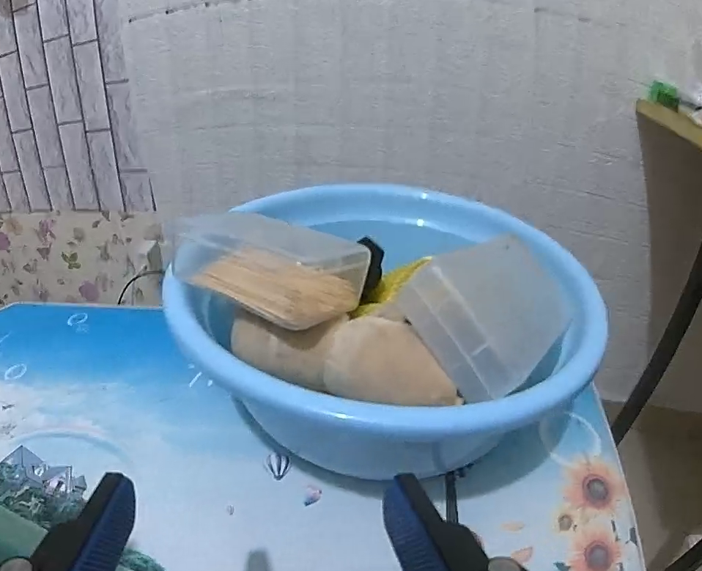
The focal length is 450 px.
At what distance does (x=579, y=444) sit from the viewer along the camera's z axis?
25.6 centimetres

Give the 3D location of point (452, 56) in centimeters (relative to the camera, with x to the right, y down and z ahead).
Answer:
(17.6, -36.8, 64.4)

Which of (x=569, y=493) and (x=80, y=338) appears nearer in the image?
(x=569, y=493)

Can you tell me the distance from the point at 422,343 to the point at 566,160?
668 millimetres

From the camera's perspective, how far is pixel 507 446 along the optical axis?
254 millimetres

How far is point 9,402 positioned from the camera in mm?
258

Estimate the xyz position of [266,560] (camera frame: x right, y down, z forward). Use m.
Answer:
(-0.036, 0.130, 0.183)

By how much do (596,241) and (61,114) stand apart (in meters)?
1.070

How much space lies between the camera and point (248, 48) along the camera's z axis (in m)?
0.666

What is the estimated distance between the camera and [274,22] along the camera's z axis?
0.640 m

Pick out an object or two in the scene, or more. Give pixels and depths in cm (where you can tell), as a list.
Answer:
- picture-printed table (192,526): 19.5 cm
- empty clear box (485,314)
- light blue basin (338,431)

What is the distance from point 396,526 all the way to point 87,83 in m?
0.912

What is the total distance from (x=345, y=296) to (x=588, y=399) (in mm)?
208

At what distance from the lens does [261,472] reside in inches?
9.04

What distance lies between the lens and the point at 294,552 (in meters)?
0.188

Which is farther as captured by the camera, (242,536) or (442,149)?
(442,149)

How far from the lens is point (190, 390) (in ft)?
0.930

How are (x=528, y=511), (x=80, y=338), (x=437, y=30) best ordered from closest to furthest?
(x=528, y=511) < (x=80, y=338) < (x=437, y=30)
